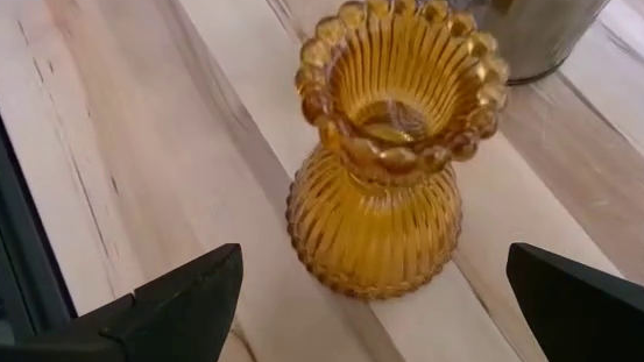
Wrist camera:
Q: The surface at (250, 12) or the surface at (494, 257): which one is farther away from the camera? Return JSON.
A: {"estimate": "surface at (250, 12)"}
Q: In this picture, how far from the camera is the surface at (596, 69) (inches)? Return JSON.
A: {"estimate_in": 6.6}
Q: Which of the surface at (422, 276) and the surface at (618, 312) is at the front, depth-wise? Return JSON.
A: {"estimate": "surface at (618, 312)"}
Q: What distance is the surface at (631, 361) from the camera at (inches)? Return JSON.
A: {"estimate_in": 2.5}
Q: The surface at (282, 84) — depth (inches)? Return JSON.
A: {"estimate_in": 7.0}
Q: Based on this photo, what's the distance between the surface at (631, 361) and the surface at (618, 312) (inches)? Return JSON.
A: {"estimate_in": 0.3}
